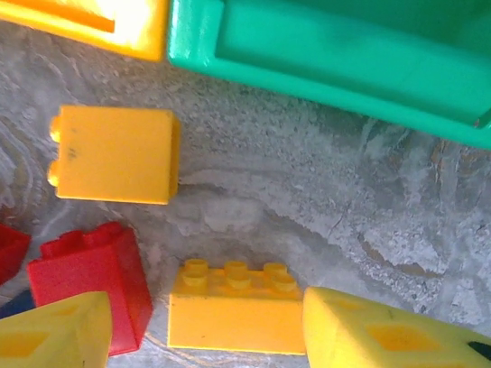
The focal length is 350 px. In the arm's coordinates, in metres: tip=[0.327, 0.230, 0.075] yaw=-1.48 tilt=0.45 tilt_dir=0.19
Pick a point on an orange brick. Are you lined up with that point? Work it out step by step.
Orange brick: pixel (236, 310)
Going straight down, the gripper lands at: (212, 261)
Error right in the picture ≈ 0.008 m
Error up in the picture ≈ -0.012 m
Picture right, in the arm's axes = (cos(yaw), sin(yaw)) = (cos(-1.48), sin(-1.48)) = (0.091, -0.996)
Picture up, in the arm's axes = (-sin(yaw), cos(yaw)) = (0.996, 0.091)
Move = error right * picture right + error up * picture up = 0.008 * (0.091, -0.996) + (-0.012) * (0.996, 0.091) = (-0.011, -0.009) m
Goal = tip + move = (0.327, 0.230) + (-0.011, -0.009) = (0.316, 0.221) m
Distance to move = sqrt((-0.011)^2 + (-0.009)^2) = 0.014 m
Lined up (within 0.02 m)? 0.014 < 0.02, so yes
